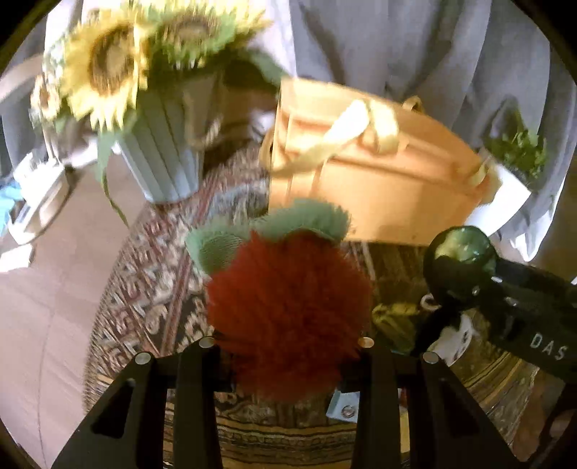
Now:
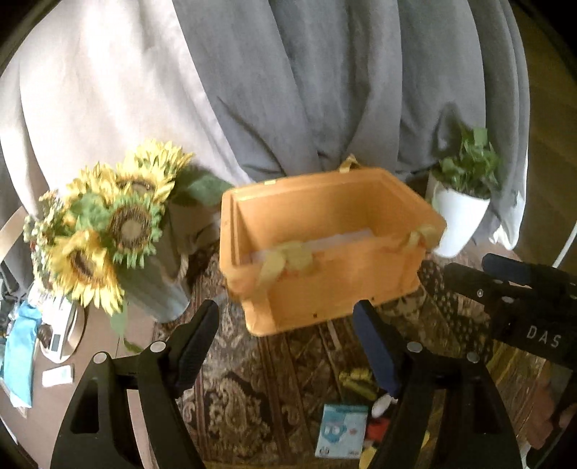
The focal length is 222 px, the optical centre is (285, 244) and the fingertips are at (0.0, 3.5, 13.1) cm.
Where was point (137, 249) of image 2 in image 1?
[194, 46]
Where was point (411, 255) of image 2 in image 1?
[468, 198]
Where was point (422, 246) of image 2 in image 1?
[481, 191]
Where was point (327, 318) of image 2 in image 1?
[365, 238]
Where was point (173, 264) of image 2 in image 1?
[203, 123]
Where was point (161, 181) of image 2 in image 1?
[239, 19]
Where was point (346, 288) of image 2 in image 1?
[399, 207]
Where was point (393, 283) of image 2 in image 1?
[440, 224]
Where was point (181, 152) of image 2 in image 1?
[262, 15]
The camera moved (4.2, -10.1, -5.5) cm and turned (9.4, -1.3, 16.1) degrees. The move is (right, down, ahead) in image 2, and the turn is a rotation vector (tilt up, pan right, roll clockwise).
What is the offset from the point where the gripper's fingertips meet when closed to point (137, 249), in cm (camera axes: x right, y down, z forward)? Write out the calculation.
Match in image 1: (194, 46)
Lens distortion: too large to triangulate
Depth by eye ≈ 17.1 cm
Right of the camera ≈ -13.6 cm
Down from the camera ≈ 0.5 cm
Offset = (right, down, depth) − fingertips = (-13.6, 0.5, 17.1) − (0.0, 3.5, 13.1) = (-13.6, -3.0, 4.0) cm
Between the fingers? no
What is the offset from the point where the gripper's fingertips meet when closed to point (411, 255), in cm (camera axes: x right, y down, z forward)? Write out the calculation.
Match in image 1: (468, 198)
Lens distortion: too large to triangulate
Depth by eye ≈ 26.9 cm
Right of the camera ≈ 17.3 cm
Down from the camera ≈ 1.5 cm
Offset = (right, down, depth) − fingertips = (17.3, 1.5, 26.9) − (0.0, 3.5, 13.1) = (17.3, -2.0, 13.8) cm
Between the fingers? no
